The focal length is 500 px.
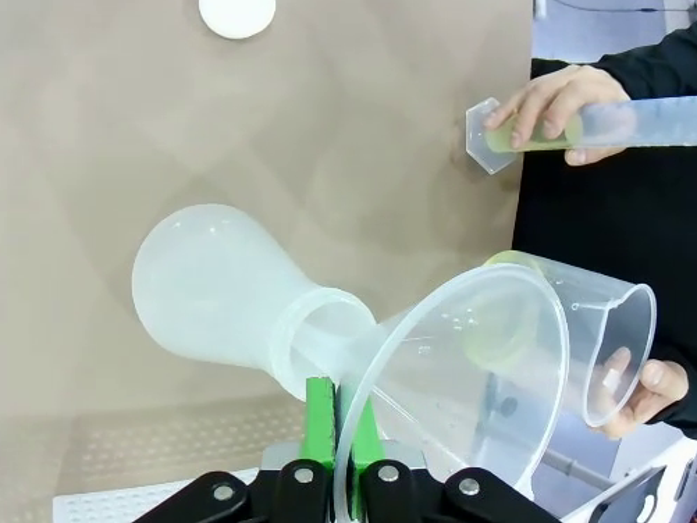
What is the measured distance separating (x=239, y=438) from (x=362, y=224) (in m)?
0.20

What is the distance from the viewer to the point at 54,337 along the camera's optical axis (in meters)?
0.28

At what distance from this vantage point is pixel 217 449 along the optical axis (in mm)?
361

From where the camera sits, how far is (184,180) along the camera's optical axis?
0.32 metres

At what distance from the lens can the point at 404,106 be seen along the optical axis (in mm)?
419

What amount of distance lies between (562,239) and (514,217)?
58 mm

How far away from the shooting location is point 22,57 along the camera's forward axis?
9.82 inches

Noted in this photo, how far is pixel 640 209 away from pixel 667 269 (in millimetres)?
64

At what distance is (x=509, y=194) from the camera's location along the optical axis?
51.2 cm

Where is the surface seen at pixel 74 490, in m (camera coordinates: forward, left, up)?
(0.298, 0.196, -0.164)

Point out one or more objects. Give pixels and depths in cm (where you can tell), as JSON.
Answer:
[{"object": "funnel", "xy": [418, 360], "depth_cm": 17.7}, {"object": "flask", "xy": [213, 301]}]

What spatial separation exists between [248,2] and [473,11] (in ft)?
0.81

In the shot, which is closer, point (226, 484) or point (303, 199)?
point (226, 484)

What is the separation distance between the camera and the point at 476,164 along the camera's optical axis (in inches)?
18.78

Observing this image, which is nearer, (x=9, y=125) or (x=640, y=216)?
(x=9, y=125)

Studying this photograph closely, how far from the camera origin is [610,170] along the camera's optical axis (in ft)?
1.50

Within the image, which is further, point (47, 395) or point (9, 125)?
point (47, 395)

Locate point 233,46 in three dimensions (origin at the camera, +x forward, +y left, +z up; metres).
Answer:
(0.328, 0.080, 0.153)
